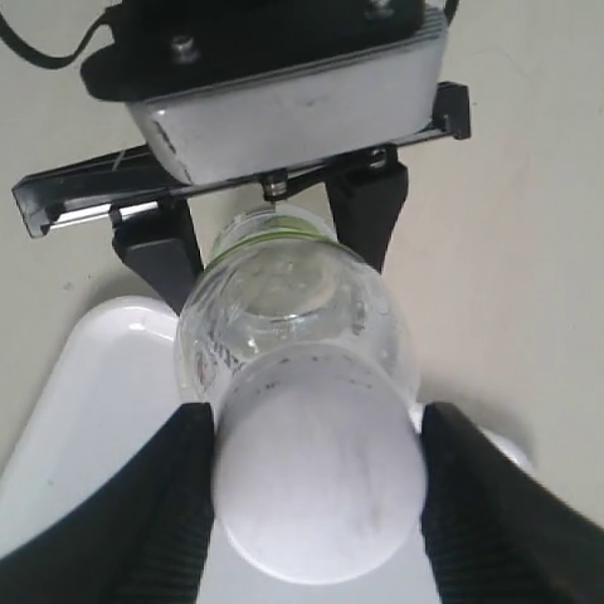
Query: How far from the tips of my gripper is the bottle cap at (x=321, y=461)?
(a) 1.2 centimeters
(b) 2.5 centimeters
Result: (b) 2.5 centimeters
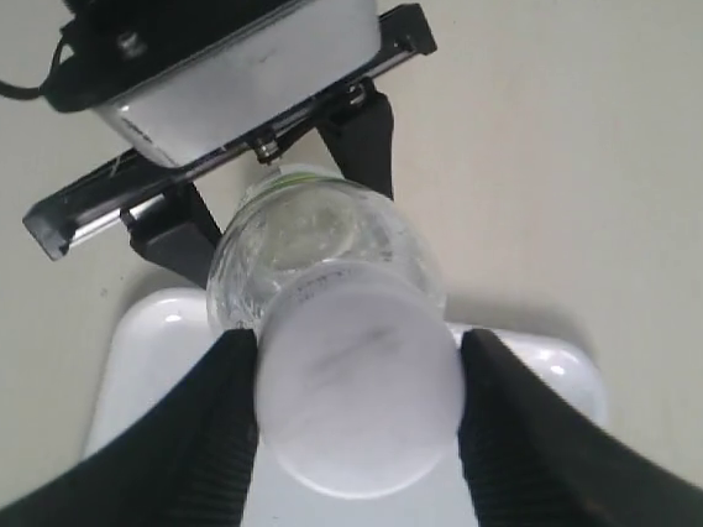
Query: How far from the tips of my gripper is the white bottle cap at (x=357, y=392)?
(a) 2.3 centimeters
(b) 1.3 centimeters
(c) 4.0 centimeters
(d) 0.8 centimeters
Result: (a) 2.3 centimeters
